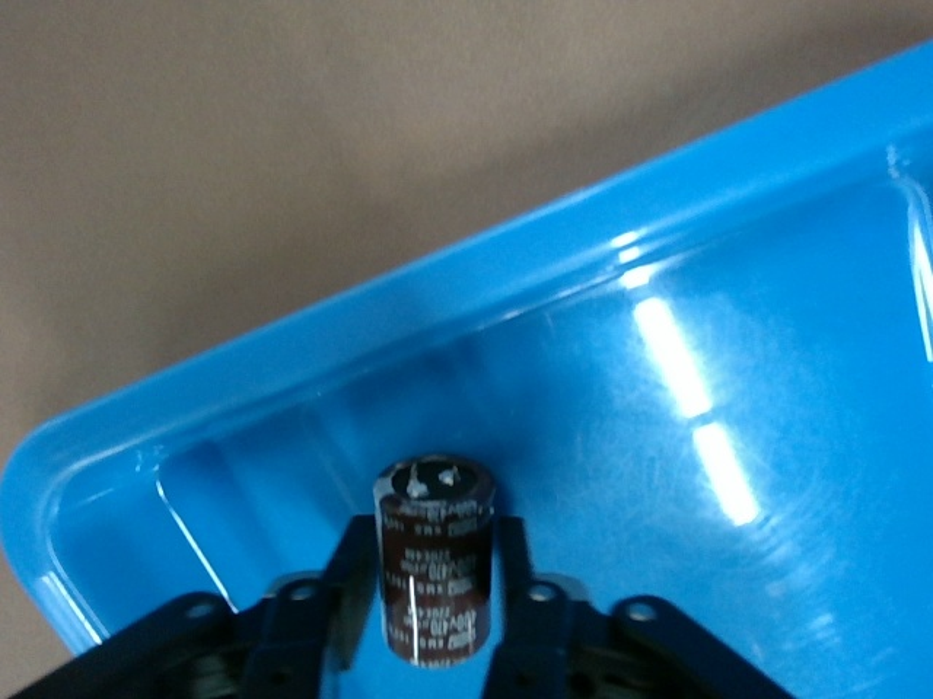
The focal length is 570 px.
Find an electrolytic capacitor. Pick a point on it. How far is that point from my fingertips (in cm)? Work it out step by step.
Where the fingertips would meet: pixel (435, 569), depth ≈ 16.4 cm
Electrolytic capacitor: pixel (435, 565), depth ≈ 13.1 cm
Ahead = object depth - fingertip depth = 13.1 - 16.4 = -3.3 cm
Right of the fingertips ≈ 0.2 cm
Down from the fingertips ≈ -1.3 cm
Total distance = sqrt(ahead^2 + right^2 + down^2) = sqrt((-3.3)^2 + 0.2^2 + (-1.3)^2) = 3.6 cm
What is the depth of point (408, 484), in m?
0.135
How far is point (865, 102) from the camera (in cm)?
9.5
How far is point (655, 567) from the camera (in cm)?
15.7
